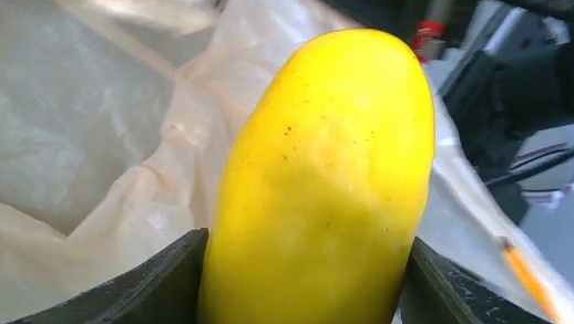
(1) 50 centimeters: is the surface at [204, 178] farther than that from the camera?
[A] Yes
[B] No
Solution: B
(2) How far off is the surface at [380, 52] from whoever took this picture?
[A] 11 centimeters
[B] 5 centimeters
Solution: A
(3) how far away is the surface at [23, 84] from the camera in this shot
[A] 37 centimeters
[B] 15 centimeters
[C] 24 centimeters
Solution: C
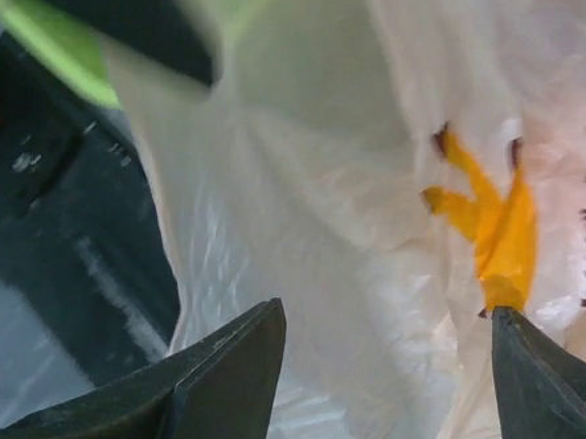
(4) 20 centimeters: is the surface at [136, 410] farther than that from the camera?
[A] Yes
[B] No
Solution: B
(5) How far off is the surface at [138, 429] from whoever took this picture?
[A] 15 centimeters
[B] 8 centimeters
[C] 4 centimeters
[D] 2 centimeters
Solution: B
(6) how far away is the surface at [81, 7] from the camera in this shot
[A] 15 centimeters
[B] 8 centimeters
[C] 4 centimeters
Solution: A
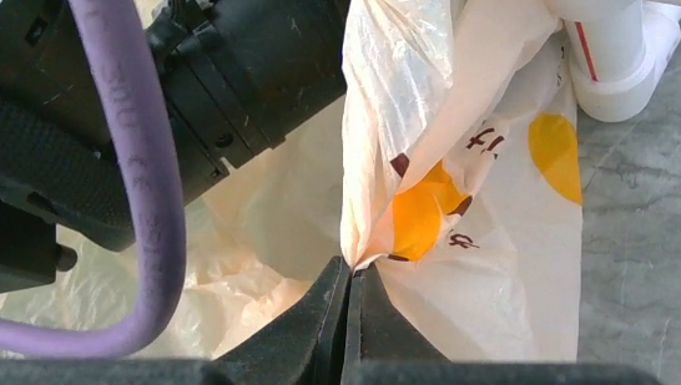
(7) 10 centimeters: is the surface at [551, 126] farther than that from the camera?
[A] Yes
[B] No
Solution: A
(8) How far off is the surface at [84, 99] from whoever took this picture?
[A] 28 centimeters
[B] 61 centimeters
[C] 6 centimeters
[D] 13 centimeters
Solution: D
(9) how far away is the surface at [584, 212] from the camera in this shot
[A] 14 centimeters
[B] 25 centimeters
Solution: B
